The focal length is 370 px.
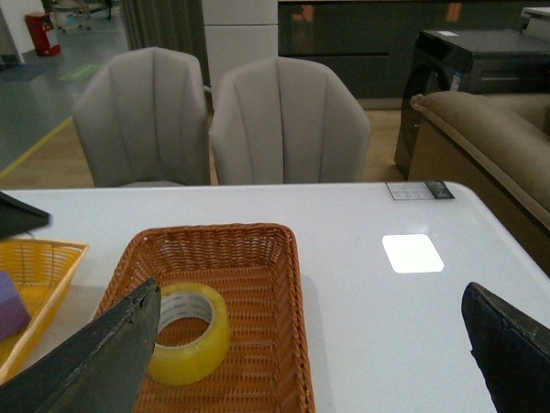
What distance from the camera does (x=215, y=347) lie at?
415mm

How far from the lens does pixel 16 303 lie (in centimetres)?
46.4

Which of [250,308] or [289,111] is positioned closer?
[250,308]

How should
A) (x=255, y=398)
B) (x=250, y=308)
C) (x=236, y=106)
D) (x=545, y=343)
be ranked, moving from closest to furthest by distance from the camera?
(x=545, y=343)
(x=255, y=398)
(x=250, y=308)
(x=236, y=106)

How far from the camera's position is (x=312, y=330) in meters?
0.49

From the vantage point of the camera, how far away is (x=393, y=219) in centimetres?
72.9

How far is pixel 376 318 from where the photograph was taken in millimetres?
510

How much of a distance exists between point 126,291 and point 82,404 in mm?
448

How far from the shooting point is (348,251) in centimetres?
63.1

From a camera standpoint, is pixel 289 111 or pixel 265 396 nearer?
pixel 265 396

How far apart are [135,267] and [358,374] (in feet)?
1.09

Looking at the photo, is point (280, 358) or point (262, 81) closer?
point (280, 358)

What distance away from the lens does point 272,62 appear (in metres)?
1.03

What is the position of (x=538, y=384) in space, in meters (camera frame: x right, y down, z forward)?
(0.053, 0.036, 0.072)

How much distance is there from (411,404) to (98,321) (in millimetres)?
434

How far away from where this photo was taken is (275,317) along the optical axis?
48.9 centimetres

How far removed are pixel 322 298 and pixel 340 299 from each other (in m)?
0.03

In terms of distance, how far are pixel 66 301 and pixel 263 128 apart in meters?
0.71

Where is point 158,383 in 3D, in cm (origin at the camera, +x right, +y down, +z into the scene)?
(-13.4, 20.3, 41.7)

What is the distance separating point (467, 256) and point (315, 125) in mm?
583

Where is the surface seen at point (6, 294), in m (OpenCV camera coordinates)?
(-0.338, 0.110, 0.461)

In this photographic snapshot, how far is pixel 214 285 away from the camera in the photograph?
21.09 inches

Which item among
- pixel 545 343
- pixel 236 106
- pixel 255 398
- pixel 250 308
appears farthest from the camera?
pixel 236 106
